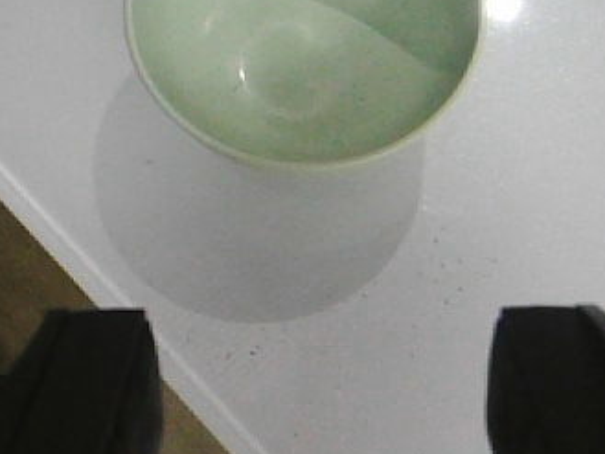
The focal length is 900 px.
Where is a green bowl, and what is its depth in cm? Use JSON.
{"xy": [302, 8], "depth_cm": 38.1}
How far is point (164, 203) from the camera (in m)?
0.366
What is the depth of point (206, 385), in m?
0.341
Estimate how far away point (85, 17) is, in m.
0.396
